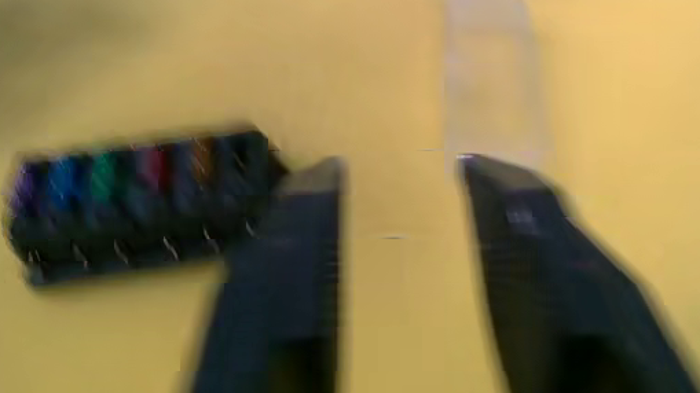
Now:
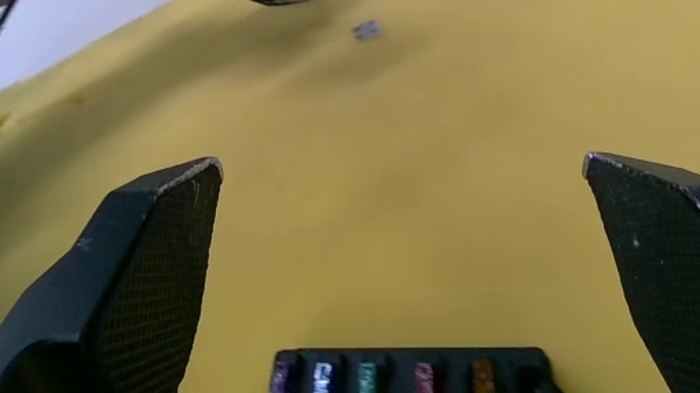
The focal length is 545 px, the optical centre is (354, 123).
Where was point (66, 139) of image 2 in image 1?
out of view
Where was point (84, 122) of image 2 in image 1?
out of view
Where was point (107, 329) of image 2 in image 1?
on the gripper
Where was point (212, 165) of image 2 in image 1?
on the gripper
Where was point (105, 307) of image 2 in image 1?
on the gripper
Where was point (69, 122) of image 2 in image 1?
out of view
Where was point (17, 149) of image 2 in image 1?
out of view
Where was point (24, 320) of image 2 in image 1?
on the gripper
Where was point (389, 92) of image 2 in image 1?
out of view
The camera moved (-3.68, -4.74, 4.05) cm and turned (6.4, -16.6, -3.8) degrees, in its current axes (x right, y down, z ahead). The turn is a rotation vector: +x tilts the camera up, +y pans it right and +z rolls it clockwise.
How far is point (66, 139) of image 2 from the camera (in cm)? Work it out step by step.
In image 1: out of view, so can't triangulate
Depth: about 34.3 cm
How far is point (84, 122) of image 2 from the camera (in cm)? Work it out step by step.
In image 1: out of view, so can't triangulate
Depth: about 35.2 cm
